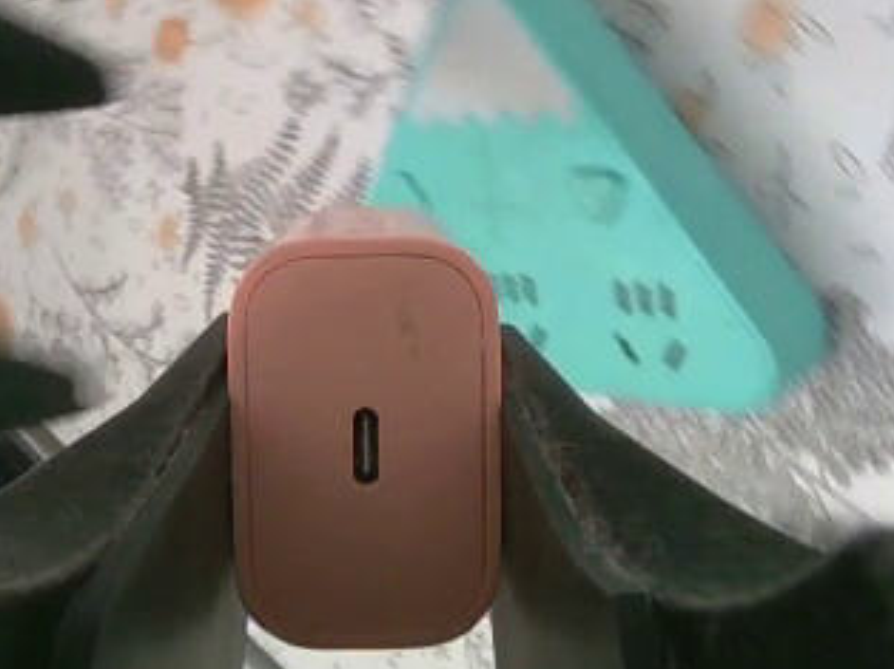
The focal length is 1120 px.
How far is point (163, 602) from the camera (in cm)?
8.7
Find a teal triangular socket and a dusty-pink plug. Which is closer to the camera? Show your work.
Teal triangular socket: at (605, 234), depth ~ 28.7 cm
Dusty-pink plug: at (357, 436), depth ~ 11.7 cm
Compare the depths: 11.7 < 28.7
Closer to the camera: dusty-pink plug
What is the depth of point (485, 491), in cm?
11.6
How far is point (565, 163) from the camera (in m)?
0.290
